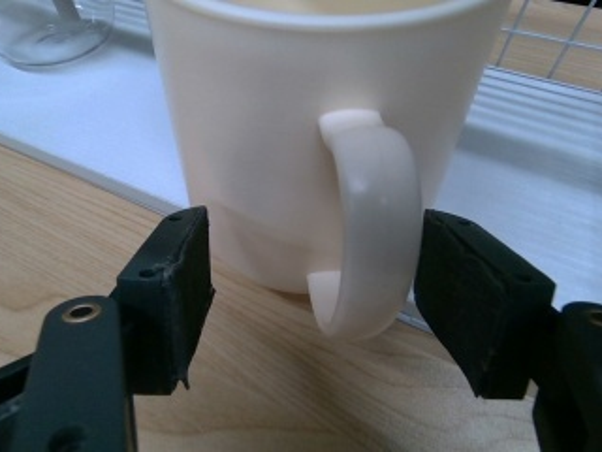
What's the depth of point (136, 53) in this frame?
(A) 4 in
(B) 9 in
Answer:
(B)
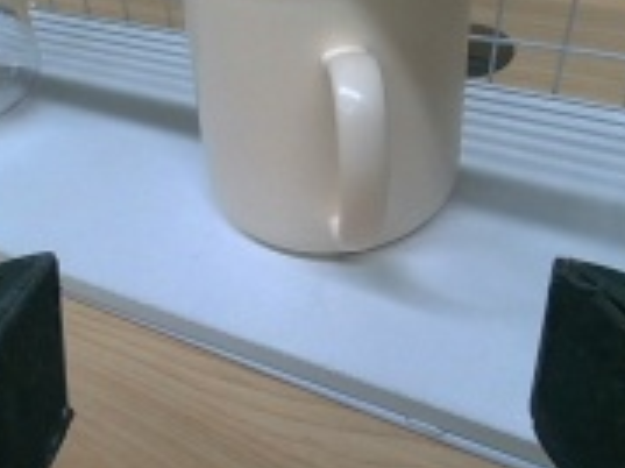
What's the depth of point (68, 40) in this frame?
(A) 28 in
(B) 14 in
(C) 7 in
(D) 53 in
Answer:
(B)
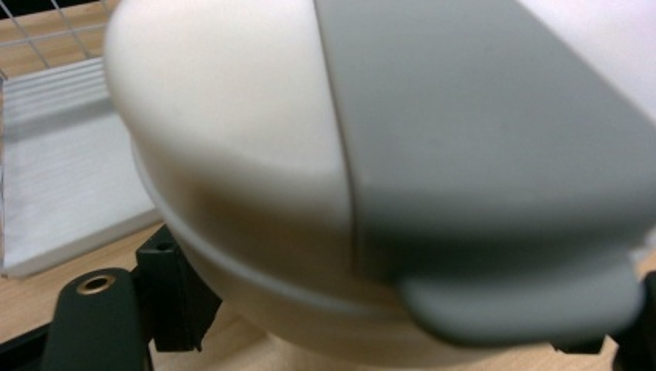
What's the depth of point (61, 192) in this frame?
(A) 7 in
(B) 4 in
Answer:
(A)
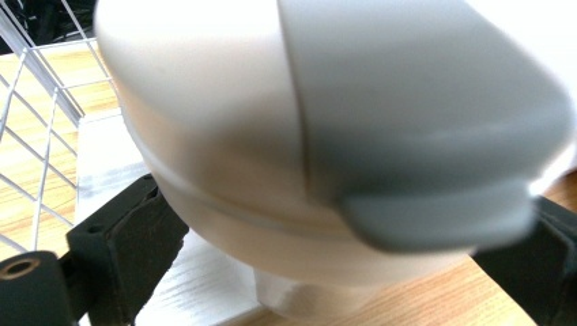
What's the depth of point (95, 169) in this frame?
(A) 25 in
(B) 13 in
(C) 3 in
(D) 7 in
Answer:
(D)
